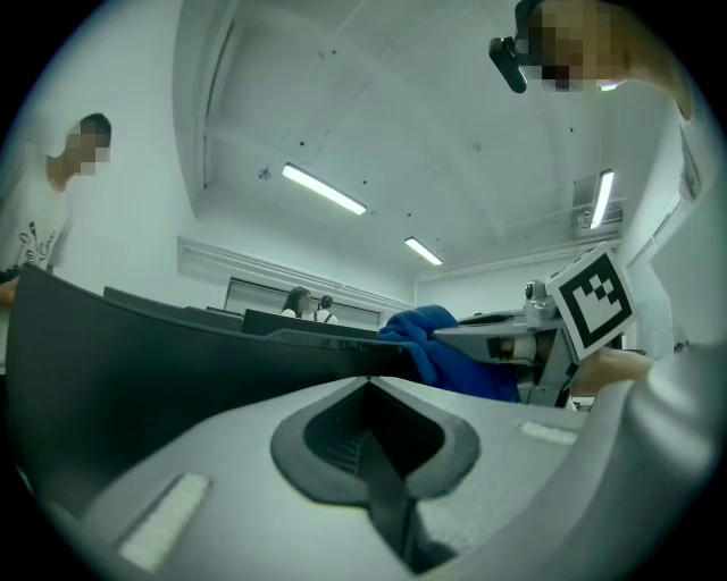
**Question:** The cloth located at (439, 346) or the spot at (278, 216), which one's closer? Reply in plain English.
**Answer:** In the comparison between the spot at (278, 216) and the cloth located at (439, 346), the closer to the camera is the cloth located at (439, 346).

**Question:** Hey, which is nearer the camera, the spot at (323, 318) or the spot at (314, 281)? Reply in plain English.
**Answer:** Between the spot at (323, 318) and the spot at (314, 281), the one closer to the camera is the spot at (323, 318).

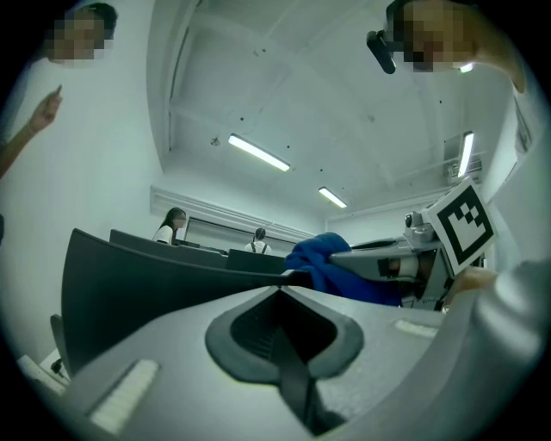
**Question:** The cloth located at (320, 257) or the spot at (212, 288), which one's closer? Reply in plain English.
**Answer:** In the comparison between the spot at (212, 288) and the cloth located at (320, 257), the closer to the camera is the spot at (212, 288).

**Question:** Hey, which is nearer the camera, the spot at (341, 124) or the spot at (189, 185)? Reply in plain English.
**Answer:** Between the spot at (341, 124) and the spot at (189, 185), the one closer to the camera is the spot at (341, 124).

